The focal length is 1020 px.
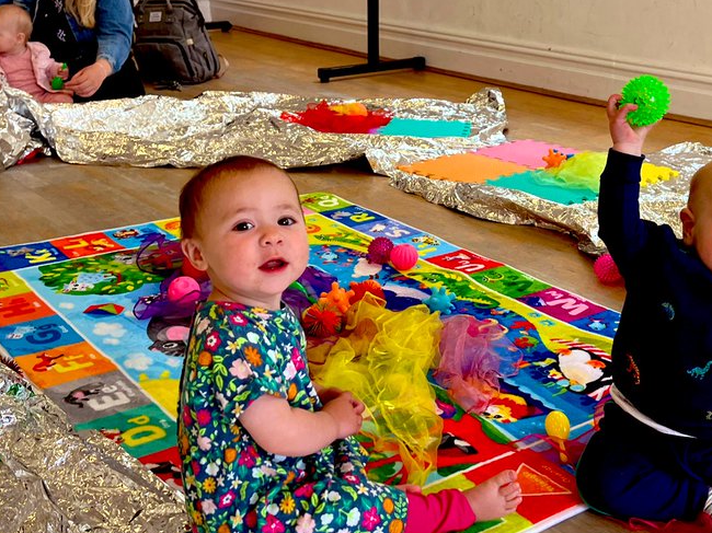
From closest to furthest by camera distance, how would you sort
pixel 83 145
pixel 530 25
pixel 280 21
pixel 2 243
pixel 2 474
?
1. pixel 2 474
2. pixel 2 243
3. pixel 83 145
4. pixel 530 25
5. pixel 280 21

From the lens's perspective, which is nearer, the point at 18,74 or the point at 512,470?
the point at 512,470

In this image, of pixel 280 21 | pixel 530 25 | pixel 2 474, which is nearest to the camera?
pixel 2 474

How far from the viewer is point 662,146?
3444 mm

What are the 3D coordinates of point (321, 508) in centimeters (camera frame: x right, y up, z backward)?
(-4, -29, -120)

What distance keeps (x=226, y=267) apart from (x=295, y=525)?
313 millimetres

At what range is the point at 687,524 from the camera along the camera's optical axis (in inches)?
53.6

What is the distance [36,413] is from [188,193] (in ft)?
1.89

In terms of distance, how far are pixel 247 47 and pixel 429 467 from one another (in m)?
4.43

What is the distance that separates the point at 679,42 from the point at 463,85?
1027mm

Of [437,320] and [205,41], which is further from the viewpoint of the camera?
[205,41]

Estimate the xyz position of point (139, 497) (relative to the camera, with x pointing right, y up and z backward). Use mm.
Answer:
(-290, -311, -1383)

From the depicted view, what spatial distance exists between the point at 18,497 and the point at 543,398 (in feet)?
2.75

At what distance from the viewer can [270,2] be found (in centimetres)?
599

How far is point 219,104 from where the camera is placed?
369cm

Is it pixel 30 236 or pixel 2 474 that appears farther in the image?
pixel 30 236

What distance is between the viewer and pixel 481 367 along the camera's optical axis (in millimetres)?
1724

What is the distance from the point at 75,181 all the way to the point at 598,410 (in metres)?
1.90

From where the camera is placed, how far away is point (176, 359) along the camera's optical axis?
1.85 meters

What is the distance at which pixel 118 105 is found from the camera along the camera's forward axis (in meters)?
3.50

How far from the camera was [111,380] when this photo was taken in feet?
5.83

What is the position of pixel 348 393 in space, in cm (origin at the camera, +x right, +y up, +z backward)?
(-1, -16, -125)

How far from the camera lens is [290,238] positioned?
117cm
